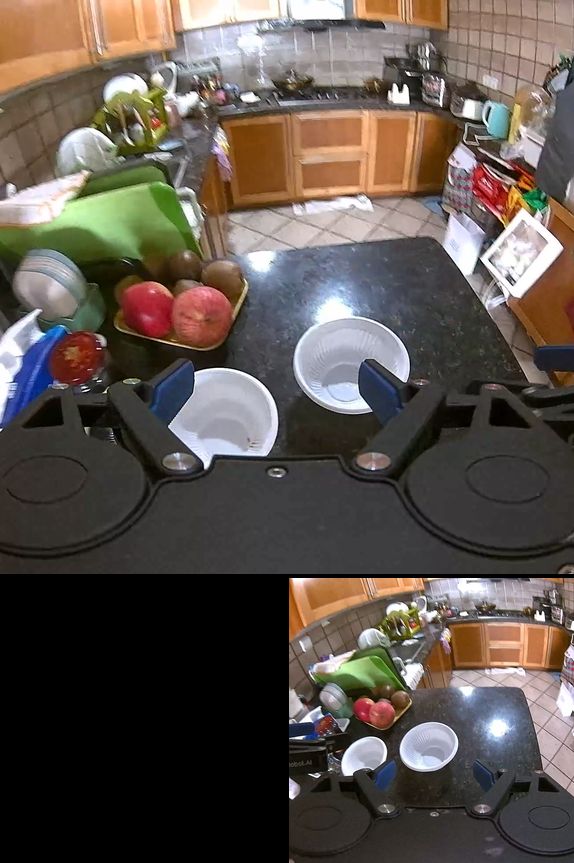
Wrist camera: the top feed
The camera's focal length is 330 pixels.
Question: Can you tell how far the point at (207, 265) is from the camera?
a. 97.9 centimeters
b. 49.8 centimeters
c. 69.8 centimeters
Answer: b

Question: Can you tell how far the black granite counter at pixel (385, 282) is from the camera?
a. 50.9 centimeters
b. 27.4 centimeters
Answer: a

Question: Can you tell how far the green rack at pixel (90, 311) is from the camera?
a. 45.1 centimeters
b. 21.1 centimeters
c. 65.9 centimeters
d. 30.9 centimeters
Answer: a

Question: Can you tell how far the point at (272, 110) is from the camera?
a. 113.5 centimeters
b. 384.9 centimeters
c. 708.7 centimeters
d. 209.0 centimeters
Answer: d

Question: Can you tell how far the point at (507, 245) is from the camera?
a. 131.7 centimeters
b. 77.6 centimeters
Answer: a

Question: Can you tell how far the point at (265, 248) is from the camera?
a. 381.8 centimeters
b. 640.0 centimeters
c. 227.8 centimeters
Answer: c

